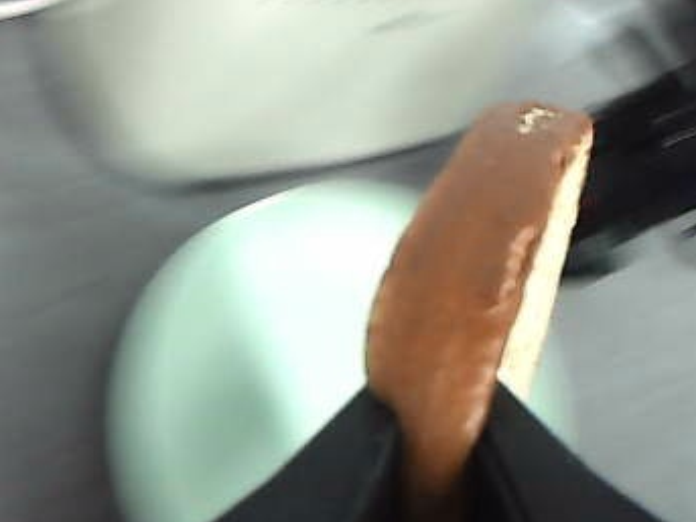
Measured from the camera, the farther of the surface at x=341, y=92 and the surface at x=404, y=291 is the surface at x=341, y=92.
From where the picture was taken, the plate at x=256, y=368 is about 0.442m away.
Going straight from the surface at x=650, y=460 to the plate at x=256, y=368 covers 0.222m.
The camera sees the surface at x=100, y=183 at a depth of 0.492m.
